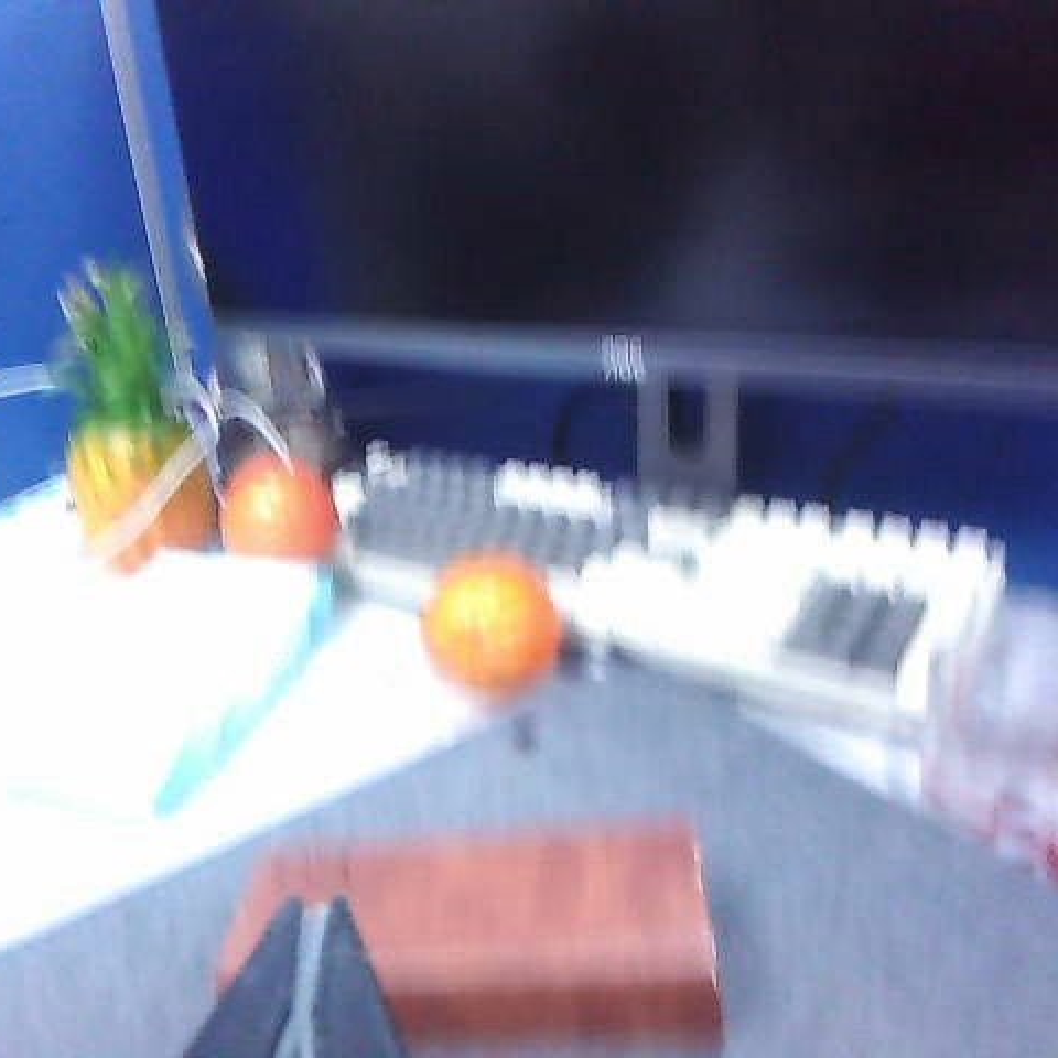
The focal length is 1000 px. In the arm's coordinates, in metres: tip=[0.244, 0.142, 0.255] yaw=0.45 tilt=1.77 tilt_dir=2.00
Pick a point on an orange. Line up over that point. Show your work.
Orange: at (490, 616)
Where the gripper would land: below the image
Gap right in the image ~ 0.029 m
Gap up in the image ~ 0.398 m
Image right, in the arm's axes = (cos(yaw), sin(yaw)) = (cos(0.45), sin(0.45)) = (0.900, 0.435)
Image up, in the arm's axes = (-sin(yaw), cos(yaw)) = (-0.435, 0.900)
Move = gap right * image right + gap up * image up = 0.029 * (0.900, 0.435) + 0.398 * (-0.435, 0.900) = (-0.147, 0.371) m
Goal = tip + move = (0.244, 0.142) + (-0.147, 0.371) = (0.097, 0.513) m
Distance to move = sqrt((-0.147)**2 + 0.371**2) = 0.399 m
Lined up to begin with (within 0.02 m)? 0.399 >= 0.02, so no
